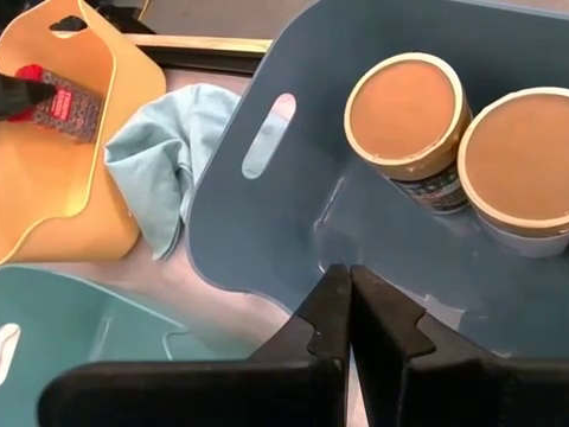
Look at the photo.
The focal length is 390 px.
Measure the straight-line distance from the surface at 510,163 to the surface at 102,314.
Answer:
42.7 cm
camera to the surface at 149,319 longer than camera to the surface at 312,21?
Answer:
yes
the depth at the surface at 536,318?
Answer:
22.1 cm
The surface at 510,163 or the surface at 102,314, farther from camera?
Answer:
the surface at 102,314
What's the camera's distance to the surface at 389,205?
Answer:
28.9 cm
